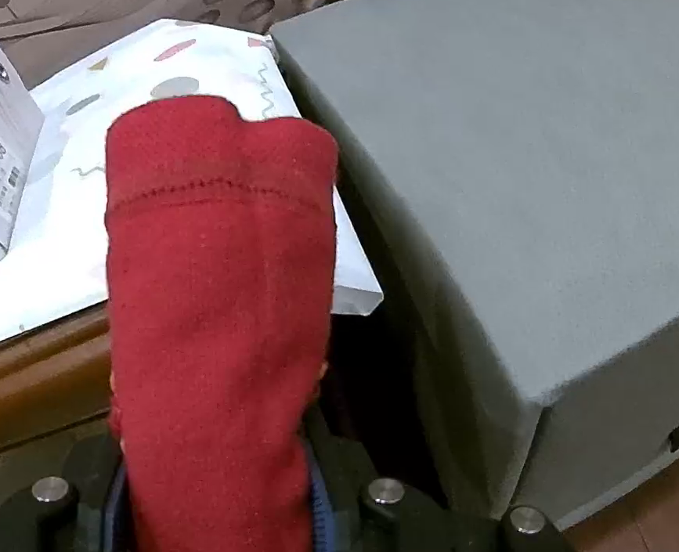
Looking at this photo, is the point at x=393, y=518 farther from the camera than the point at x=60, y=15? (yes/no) No.
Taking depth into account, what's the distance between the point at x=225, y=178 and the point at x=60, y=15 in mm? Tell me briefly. They're about 458 mm apart.
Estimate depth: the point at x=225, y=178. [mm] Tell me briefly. Estimated at 86 mm.
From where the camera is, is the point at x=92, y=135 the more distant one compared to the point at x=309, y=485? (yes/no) Yes.
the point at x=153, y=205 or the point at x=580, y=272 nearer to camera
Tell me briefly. The point at x=153, y=205 is closer.
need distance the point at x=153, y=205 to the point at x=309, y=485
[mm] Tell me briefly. Roughly 62 mm in a straight line.
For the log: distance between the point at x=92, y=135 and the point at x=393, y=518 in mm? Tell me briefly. Approximately 272 mm.
